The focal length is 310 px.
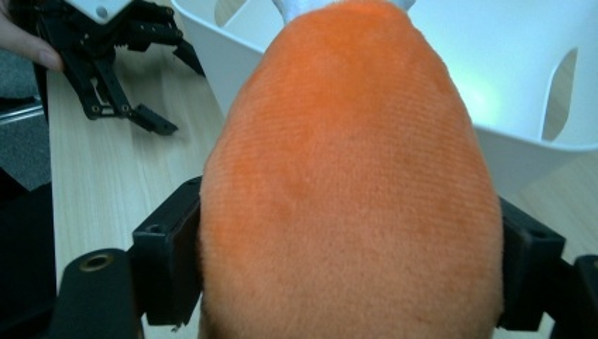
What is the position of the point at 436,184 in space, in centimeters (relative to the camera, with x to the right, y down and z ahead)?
(2.8, 0.3, 6.2)

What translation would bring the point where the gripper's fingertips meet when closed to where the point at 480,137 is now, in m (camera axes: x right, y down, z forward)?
(0.073, -0.023, 0.024)

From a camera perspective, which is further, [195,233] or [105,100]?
[105,100]

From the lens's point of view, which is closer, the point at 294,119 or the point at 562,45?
the point at 294,119

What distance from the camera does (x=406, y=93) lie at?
0.065m

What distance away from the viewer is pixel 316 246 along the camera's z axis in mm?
59

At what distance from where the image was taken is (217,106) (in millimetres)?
327

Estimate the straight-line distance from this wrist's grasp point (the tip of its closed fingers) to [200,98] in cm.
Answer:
26.1

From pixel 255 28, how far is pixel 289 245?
0.928 feet

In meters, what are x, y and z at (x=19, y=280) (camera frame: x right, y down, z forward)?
(-0.283, 0.112, 0.309)

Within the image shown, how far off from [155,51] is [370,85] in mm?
366

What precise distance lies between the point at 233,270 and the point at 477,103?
13.06 inches

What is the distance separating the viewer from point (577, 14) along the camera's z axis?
226 millimetres

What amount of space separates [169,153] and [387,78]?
0.277m

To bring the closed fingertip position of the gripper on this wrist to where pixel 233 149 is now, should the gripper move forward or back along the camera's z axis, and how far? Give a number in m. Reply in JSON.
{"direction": "back", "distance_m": 0.042}

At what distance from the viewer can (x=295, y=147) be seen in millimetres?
63

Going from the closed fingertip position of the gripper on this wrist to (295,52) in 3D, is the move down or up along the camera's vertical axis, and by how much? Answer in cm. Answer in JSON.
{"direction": "up", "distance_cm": 3.5}

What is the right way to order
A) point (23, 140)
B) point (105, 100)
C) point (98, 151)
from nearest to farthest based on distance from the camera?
point (105, 100) < point (98, 151) < point (23, 140)

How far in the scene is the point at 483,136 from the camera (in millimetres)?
135

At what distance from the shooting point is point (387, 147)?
0.202ft

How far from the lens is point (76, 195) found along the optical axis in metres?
0.283

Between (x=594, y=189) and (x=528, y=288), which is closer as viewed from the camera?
(x=528, y=288)

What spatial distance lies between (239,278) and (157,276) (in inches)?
0.74

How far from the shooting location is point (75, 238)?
26.6cm

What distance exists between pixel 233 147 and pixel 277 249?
0.025 m

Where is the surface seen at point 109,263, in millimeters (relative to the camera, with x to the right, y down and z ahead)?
(-38, 19, 62)

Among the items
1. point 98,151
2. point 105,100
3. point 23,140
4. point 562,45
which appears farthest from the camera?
point 23,140
